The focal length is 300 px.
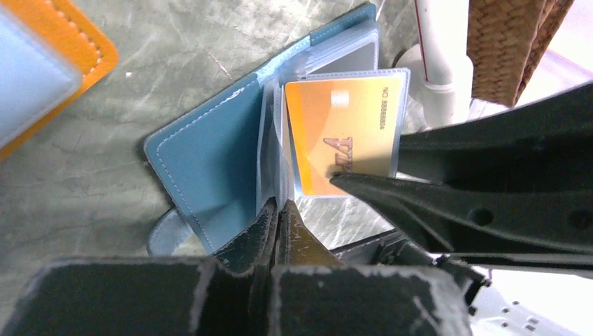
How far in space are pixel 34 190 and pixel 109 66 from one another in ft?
0.166

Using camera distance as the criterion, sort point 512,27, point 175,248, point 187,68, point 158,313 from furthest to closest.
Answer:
point 512,27, point 175,248, point 187,68, point 158,313

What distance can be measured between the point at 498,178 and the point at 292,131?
0.367 ft

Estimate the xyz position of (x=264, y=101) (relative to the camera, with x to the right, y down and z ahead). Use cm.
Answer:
(-1.5, -3.3, 14.5)

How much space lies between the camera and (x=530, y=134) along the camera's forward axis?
13.3cm

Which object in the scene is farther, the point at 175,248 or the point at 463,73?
the point at 463,73

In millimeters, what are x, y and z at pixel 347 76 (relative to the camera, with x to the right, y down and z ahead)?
(24, -43, 139)

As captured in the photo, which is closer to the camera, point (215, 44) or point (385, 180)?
point (215, 44)

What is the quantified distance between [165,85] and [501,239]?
0.537ft

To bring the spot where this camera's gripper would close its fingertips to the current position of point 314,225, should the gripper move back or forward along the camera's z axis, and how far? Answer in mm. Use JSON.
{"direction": "forward", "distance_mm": 116}

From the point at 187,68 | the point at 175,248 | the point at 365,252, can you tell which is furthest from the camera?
the point at 365,252

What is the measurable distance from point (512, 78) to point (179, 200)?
0.287 metres

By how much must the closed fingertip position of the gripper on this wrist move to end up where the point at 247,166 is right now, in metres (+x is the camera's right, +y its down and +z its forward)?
(-0.019, -0.019, 0.011)

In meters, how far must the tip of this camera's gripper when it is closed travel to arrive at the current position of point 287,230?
0.049

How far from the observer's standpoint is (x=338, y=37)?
0.170 meters

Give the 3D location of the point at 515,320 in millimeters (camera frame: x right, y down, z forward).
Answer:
(293, 200, 397)

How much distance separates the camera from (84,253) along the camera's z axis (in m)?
0.119

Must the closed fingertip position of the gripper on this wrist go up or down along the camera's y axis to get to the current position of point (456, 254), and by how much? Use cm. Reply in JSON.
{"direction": "down", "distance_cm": 2.9}

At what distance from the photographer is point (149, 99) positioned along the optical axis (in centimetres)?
11.2

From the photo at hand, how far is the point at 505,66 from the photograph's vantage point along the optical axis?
0.254m

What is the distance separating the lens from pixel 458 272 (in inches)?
17.98

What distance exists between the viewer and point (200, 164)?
0.138 metres

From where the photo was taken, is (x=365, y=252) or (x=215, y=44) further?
(x=365, y=252)

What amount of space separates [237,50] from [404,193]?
10.5 cm

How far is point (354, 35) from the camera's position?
0.171 m

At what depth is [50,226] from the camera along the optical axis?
4.16 inches

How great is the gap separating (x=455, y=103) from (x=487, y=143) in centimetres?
7.9
